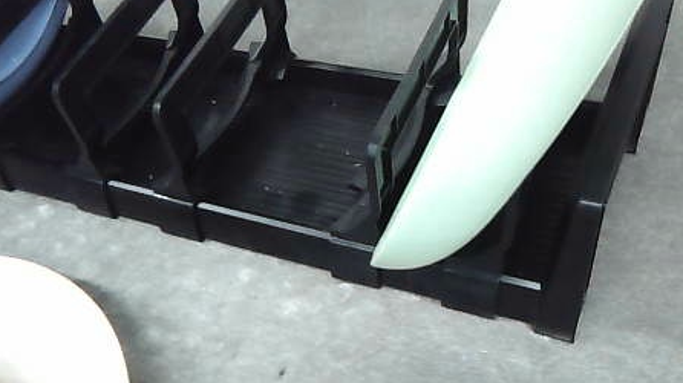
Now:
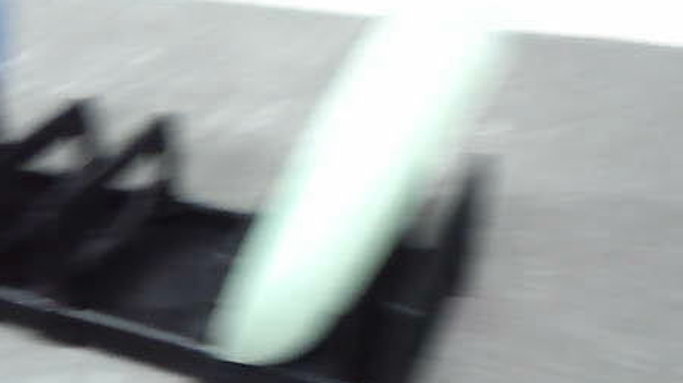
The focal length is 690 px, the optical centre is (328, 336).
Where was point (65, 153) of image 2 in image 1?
[158, 12]
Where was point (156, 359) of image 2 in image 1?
[288, 253]
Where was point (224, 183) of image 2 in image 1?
[334, 27]
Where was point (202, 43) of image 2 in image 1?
out of view
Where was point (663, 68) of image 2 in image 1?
out of view
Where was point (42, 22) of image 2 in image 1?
out of view
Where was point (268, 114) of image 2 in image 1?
out of view
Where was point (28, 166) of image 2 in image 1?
[126, 39]
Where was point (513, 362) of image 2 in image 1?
out of view
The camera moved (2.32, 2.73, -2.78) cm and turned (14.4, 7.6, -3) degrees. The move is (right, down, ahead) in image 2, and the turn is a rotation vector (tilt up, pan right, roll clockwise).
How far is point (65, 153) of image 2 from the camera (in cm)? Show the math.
Match in image 1: (158, 12)
Lens distortion: small
Corrected for the turn = (158, 12) rotated by (-14.4, -7.6, 3) degrees = (88, 187)
Parallax in y = 187 - 153 = 34 px
Pixels from centre = 187 - 336 = -149 px
Depth = (focal length * move down - pixels from centre * move ahead) / parallax = (690 * 2.73 - (-149) * (-2.78)) / 34 = (1883.7 - 414.22) / 34 = 1469.48 / 34 = 43.2 cm
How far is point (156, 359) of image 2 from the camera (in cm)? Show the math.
Match in image 1: (288, 253)
Lens distortion: small
Corrected for the turn = (288, 253) rotated by (-14.4, -7.6, 3) degrees = (194, 423)
Parallax in y = 423 - 359 = 64 px
Pixels from centre = 423 - 336 = 87 px
Depth = (focal length * move down - pixels from centre * move ahead) / parallax = (690 * 2.73 - 87 * (-2.78)) / 64 = (1883.7 - (-241.86)) / 64 = 2125.56 / 64 = 33.2 cm
